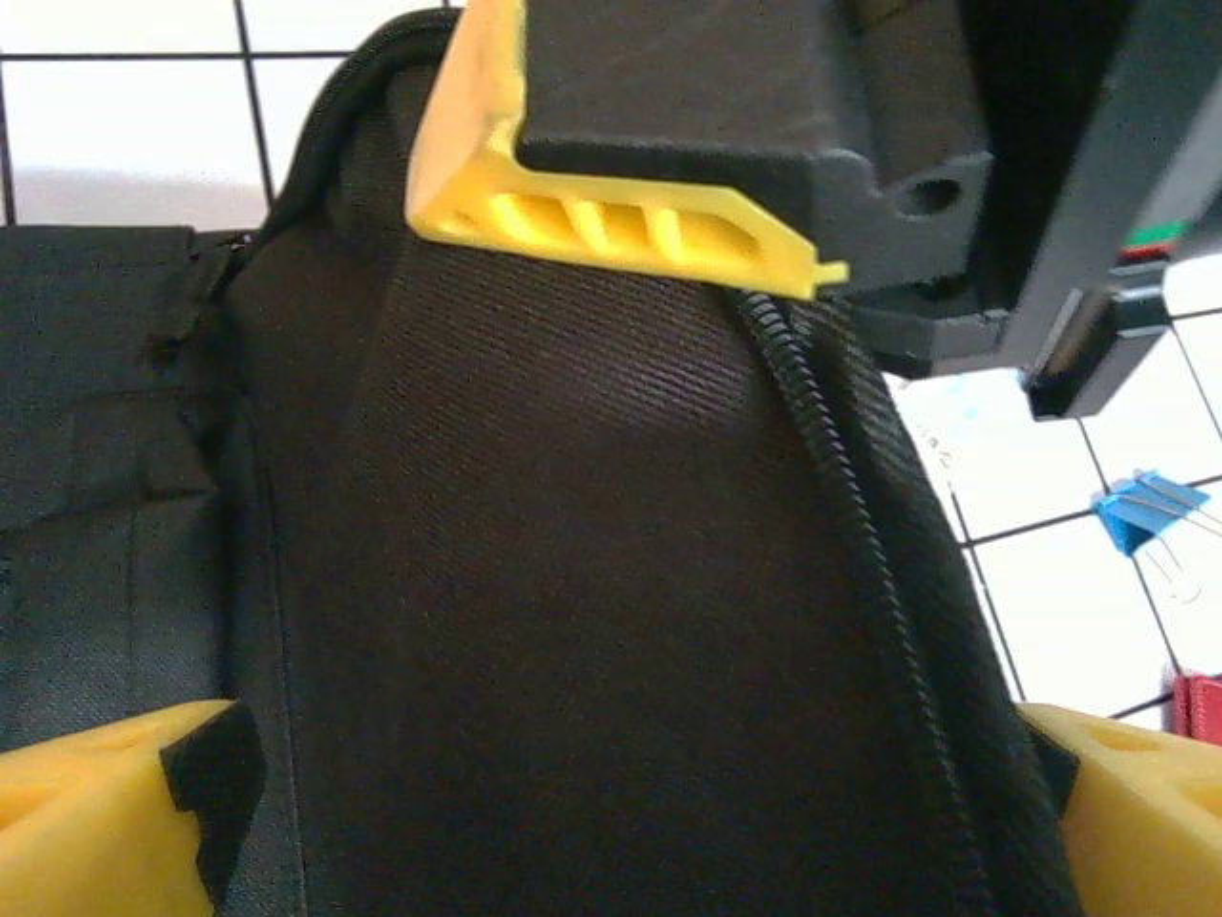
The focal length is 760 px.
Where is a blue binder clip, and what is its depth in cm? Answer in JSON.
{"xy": [1152, 512], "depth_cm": 39.2}
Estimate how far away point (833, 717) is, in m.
0.084
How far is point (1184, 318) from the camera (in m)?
0.464
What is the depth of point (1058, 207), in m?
0.069
